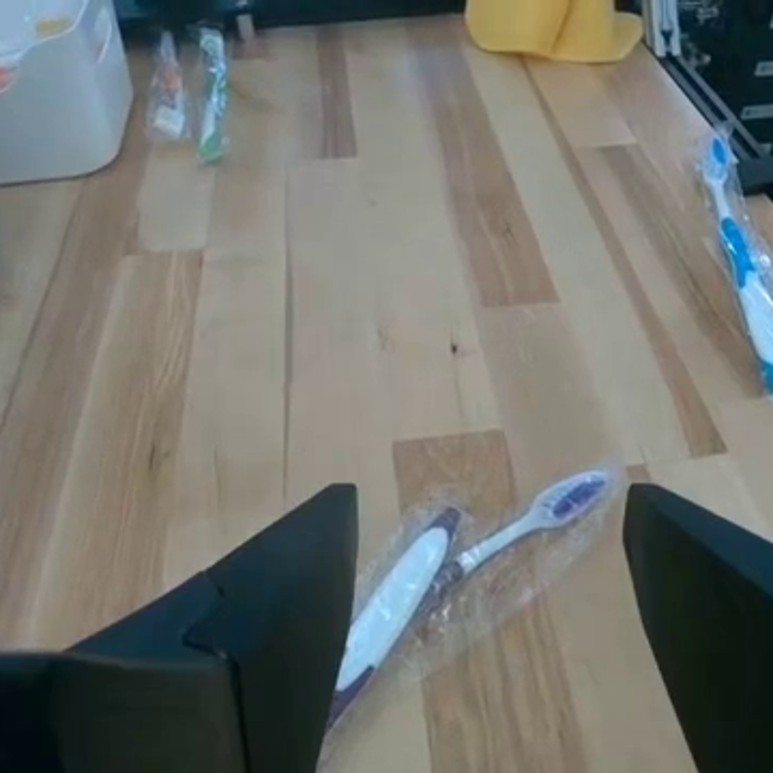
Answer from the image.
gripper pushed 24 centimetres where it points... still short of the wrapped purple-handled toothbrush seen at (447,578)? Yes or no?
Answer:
No.
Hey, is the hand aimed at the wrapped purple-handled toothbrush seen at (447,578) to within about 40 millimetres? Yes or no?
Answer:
No.
